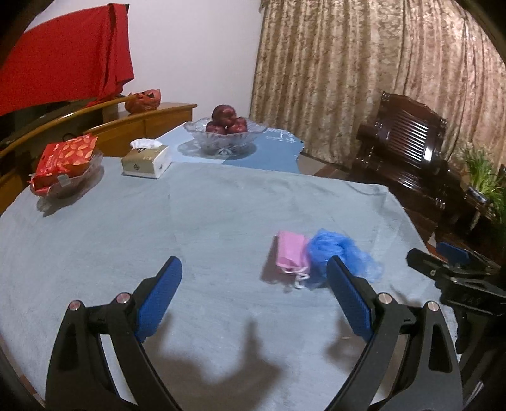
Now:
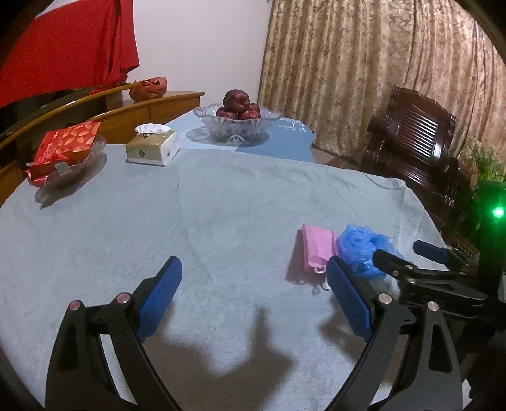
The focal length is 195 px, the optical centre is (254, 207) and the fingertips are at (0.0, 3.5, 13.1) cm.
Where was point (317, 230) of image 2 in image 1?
[290, 235]
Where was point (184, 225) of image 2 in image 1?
[173, 232]
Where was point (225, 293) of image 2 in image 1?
[206, 290]
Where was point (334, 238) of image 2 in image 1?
[305, 242]
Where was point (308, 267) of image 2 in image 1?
[278, 268]
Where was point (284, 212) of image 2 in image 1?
[264, 219]
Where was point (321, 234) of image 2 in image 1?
[294, 238]
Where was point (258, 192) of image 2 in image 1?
[241, 201]
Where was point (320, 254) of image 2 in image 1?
[288, 256]
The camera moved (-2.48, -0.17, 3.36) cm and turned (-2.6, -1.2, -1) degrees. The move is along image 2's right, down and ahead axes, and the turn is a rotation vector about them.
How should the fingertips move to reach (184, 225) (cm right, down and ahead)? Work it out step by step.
Match in image 1: (173, 232)
Lens distortion: small
With the camera's turn undone = (173, 232) rotated by (2.6, 1.2, 1) degrees = (178, 222)
Shift in x = 178 - 184 = -6 px, too small to triangulate
Depth by eye ≈ 26.8 cm
Right of the camera ≈ -10.2 cm
Down from the camera ≈ 2.7 cm
Offset = (right, down, depth) - fingertips = (-10.2, 2.7, 26.8) - (0.0, 3.5, 13.1) = (-10.2, -0.8, 13.7) cm
Between the fingers? no
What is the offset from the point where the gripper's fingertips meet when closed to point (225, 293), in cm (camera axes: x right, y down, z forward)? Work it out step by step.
Match in image 1: (206, 290)
Lens distortion: too large to triangulate
Depth by eye ≈ 19.4 cm
Right of the camera ≈ -3.2 cm
Down from the camera ≈ 9.3 cm
Offset = (right, down, depth) - fingertips = (-3.2, 9.3, 19.4) - (0.0, 3.5, 13.1) = (-3.2, 5.8, 6.3) cm
Between the fingers? no
